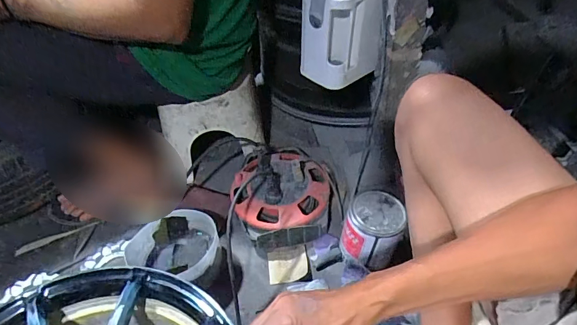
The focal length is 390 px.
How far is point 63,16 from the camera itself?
57.1cm

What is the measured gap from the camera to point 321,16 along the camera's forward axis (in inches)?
23.22

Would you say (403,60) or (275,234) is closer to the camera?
(403,60)

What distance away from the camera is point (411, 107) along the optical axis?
1.650ft

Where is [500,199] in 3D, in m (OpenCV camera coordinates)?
(0.232, 0.040, 0.433)

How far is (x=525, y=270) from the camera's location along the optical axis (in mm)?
356

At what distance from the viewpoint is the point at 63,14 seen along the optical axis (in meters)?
0.569

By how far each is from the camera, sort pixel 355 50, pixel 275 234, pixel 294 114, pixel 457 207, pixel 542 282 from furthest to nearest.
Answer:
pixel 294 114 → pixel 275 234 → pixel 355 50 → pixel 457 207 → pixel 542 282

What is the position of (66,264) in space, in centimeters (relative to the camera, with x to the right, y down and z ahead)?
(-43.7, 20.0, 77.7)

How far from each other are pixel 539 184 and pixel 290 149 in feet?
1.845

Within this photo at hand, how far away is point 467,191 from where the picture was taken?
0.450 meters

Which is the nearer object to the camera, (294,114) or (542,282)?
(542,282)

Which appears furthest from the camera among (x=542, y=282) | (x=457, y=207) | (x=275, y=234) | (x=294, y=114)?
(x=294, y=114)

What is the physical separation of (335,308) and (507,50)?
42.81 inches

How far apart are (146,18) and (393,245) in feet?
1.788

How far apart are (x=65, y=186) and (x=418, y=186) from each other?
35.97 inches

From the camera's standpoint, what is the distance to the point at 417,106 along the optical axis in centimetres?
49.5

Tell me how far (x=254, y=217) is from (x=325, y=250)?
15.3 centimetres

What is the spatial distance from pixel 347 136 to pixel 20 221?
763 mm

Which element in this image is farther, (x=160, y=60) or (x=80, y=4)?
(x=160, y=60)

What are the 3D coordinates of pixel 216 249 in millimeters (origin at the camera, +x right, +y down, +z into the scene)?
(-127, 155, 702)

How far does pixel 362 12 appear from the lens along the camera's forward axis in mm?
597

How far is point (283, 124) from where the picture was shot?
104.0 cm
